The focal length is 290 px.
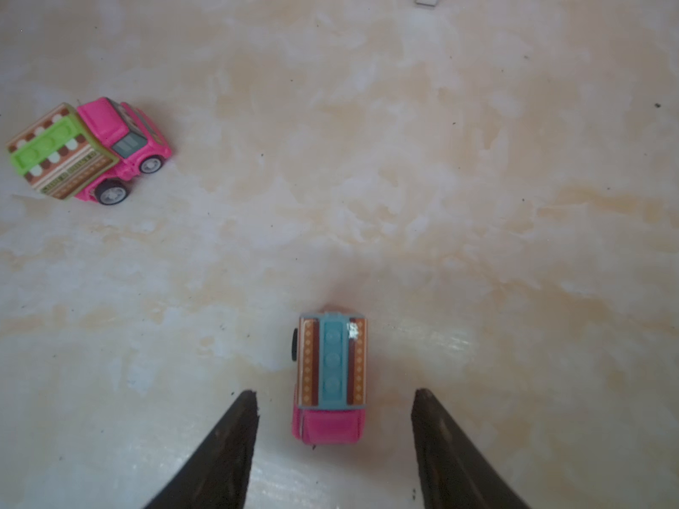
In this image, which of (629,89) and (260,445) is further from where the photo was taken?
(629,89)

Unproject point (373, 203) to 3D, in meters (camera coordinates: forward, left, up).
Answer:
(0.142, -0.017, 0.024)

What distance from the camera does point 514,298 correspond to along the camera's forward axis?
136 millimetres

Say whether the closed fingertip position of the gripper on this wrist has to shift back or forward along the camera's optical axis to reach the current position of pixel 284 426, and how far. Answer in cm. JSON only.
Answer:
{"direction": "forward", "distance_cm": 3.2}

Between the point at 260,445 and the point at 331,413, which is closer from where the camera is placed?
the point at 331,413

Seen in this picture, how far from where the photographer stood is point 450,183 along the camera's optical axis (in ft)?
0.472

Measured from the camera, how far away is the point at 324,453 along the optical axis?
127 mm

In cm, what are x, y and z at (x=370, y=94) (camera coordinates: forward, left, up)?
(15.1, -1.7, 8.1)

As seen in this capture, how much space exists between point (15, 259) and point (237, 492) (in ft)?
0.509

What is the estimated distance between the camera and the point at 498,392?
13.1 centimetres

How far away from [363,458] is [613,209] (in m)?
0.163

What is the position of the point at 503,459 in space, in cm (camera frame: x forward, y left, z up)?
(12.7, -7.0, -8.2)

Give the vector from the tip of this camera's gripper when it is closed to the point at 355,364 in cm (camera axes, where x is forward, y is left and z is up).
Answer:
(0.4, -0.9, 1.1)

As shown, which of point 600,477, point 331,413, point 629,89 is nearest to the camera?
point 331,413

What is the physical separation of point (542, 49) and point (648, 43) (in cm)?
5.8

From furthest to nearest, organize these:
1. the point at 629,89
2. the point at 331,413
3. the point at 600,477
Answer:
the point at 629,89 > the point at 600,477 > the point at 331,413

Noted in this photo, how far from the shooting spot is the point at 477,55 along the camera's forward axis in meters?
0.154

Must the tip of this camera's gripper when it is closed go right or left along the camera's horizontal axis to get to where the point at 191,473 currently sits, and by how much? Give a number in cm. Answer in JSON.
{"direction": "left", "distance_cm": 2.9}

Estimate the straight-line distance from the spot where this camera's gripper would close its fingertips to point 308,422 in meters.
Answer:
0.012

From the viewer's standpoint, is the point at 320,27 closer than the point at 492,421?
No

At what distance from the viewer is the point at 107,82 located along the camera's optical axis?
0.496ft

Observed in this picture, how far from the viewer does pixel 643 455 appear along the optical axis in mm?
128

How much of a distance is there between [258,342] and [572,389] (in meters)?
0.142

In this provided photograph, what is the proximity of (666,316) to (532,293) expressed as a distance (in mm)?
61

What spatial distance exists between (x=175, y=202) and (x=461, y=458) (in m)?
0.150

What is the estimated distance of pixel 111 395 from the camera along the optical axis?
129 mm

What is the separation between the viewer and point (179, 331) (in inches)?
5.26
